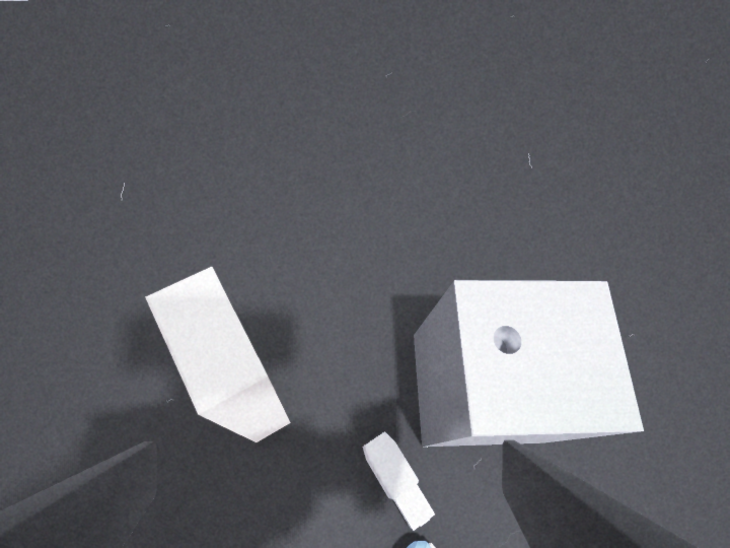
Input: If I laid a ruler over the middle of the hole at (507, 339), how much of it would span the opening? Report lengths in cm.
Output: 1.1 cm
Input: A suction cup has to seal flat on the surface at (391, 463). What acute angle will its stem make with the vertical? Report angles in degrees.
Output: 0 degrees
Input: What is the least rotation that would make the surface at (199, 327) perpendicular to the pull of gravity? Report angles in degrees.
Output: 0 degrees
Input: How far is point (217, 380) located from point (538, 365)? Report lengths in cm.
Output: 11.2 cm
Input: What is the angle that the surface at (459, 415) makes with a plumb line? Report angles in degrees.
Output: 0 degrees
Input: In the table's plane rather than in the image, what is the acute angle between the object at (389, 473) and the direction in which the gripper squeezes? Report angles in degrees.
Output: 58 degrees
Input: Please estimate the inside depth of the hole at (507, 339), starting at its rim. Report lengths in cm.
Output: 1.4 cm
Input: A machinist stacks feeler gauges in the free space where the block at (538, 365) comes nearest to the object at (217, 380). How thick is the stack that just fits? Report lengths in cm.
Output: 6.3 cm
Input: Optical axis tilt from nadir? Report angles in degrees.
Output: 23 degrees
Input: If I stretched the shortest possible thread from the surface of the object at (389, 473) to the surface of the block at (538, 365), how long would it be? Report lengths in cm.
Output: 1.2 cm
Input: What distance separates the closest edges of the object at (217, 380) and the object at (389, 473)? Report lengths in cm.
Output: 3.6 cm
